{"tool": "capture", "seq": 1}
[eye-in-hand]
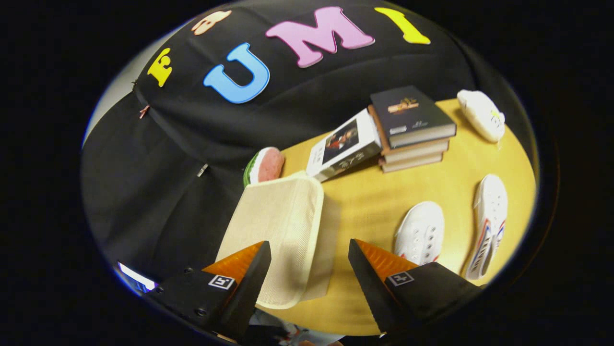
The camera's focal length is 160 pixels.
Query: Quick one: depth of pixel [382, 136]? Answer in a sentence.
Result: In this image, the depth of pixel [382, 136] is roughly 14.1 in.
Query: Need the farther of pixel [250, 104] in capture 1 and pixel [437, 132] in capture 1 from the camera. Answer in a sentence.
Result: When pixel [250, 104] in capture 1 and pixel [437, 132] in capture 1 are compared by camera distance, the farther is pixel [250, 104] in capture 1.
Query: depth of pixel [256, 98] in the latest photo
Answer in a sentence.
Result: From the lens, pixel [256, 98] in the latest photo is about 24.9 in away.
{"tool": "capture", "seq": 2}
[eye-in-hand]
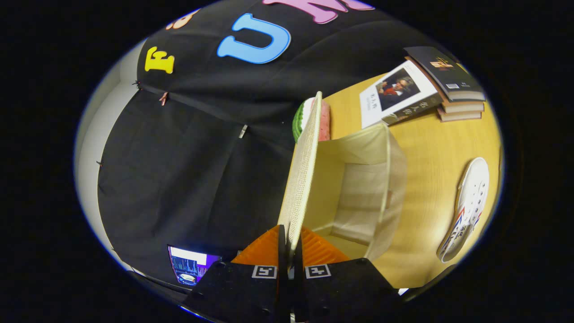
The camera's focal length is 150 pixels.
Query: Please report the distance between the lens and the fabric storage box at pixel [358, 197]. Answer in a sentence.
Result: Measured from the camera, the fabric storage box at pixel [358, 197] is 15.3 in away.
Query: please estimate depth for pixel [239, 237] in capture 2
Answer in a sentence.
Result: Looking through the camera, pixel [239, 237] in capture 2 is about 36.0 in away.
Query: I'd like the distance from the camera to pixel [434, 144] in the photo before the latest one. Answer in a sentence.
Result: Relative to the camera, pixel [434, 144] in the photo before the latest one sits at a depth of 10.7 in.
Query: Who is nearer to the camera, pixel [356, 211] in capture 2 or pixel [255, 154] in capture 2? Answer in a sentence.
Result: When pixel [356, 211] in capture 2 and pixel [255, 154] in capture 2 are compared by distance to the camera, the closer is pixel [356, 211] in capture 2.
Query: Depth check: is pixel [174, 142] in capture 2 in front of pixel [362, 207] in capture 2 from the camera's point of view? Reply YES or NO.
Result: NO
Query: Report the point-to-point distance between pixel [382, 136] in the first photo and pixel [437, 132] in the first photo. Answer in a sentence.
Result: distance from pixel [382, 136] in the first photo to pixel [437, 132] in the first photo is roughly 5.8 in
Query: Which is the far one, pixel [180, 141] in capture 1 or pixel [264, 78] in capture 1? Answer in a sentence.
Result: Checking pixel [180, 141] in capture 1 against pixel [264, 78] in capture 1, the farther from the camera turns out to be pixel [180, 141] in capture 1.
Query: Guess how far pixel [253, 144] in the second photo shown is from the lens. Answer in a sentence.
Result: From the lens, pixel [253, 144] in the second photo shown is about 41.1 in away.
